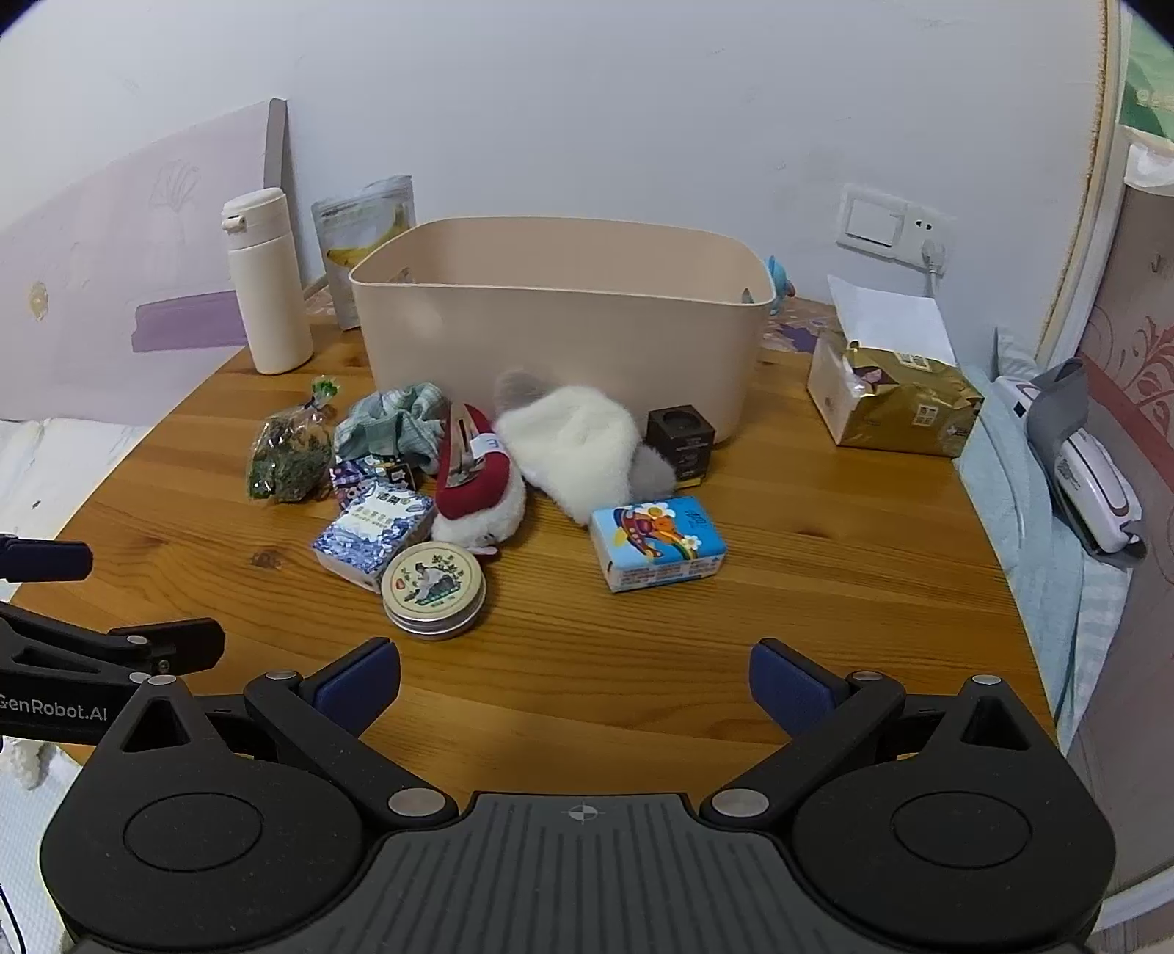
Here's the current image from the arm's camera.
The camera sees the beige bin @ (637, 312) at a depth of 30.8 centimeters.
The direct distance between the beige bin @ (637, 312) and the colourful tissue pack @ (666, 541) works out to 13.5 centimeters.
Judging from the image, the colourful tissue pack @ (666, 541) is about 6.8 centimeters long.
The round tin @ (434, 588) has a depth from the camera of 26.7 centimeters.
